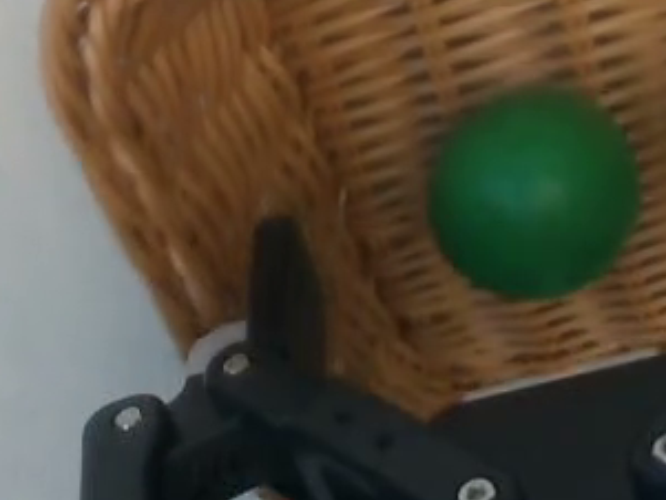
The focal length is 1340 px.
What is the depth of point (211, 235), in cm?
26.5
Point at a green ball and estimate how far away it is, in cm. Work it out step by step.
Position in the image: (536, 189)
Edge pixels: (428, 193), (640, 193)
Size in pixels = 640 - 428 = 212 px
Physical size ≈ 4.2 cm
Distance = focal length · physical size / size in pixels = 1340 · 4.2 / 212 = 26.5 cm
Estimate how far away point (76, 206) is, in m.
0.33
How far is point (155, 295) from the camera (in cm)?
26.6
